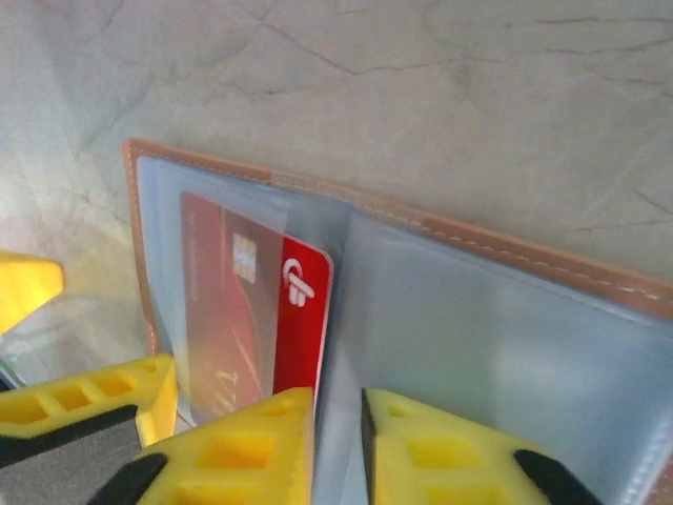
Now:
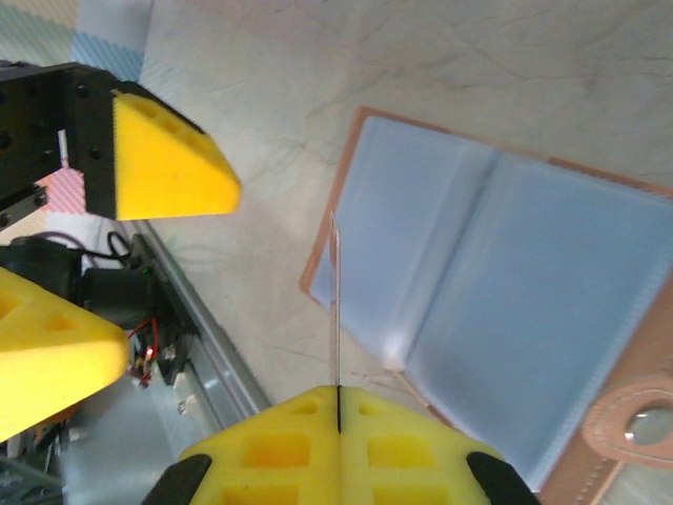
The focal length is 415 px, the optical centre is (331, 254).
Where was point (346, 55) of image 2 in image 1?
[92, 54]
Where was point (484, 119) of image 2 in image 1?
[313, 145]
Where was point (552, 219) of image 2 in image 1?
[460, 328]
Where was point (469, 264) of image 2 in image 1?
[353, 393]
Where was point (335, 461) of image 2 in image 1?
on the gripper
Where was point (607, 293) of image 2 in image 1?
[577, 453]
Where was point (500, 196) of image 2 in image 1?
[369, 289]
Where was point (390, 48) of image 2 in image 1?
[148, 38]
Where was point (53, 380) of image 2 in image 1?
out of view
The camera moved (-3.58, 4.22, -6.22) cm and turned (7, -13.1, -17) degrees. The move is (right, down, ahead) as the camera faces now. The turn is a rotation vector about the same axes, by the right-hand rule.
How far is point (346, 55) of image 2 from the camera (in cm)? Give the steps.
In image 1: (92, 54)
Lens distortion: small
With the camera's turn undone = (92, 54) rotated by (-7, 13.1, 17) degrees = (264, 86)
Parallax in x = 264 - 346 = -82 px
Pixels from centre = 264 - 331 = -67 px
Depth = (focal length × move right - pixels from centre × move ahead) / parallax = (415 × (-3.58) - (-67) × (-6.22)) / (-82) = (-1485.7 - 416.74) / (-82) = -1902.44 / (-82) = 23.2 cm
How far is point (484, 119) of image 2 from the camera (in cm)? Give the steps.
In image 1: (313, 145)
Lens distortion: small
With the camera's turn undone = (313, 145) rotated by (-7, 13.1, 17) degrees = (432, 209)
Parallax in y = 209 - 119 = 90 px
Pixels from centre = 209 - 254 = -45 px
Depth = (focal length × move down - pixels from centre × move ahead) / parallax = (415 × 4.22 - (-45) × (-6.22)) / 90 = (1751.3 - 279.9) / 90 = 1471.4 / 90 = 16.3 cm
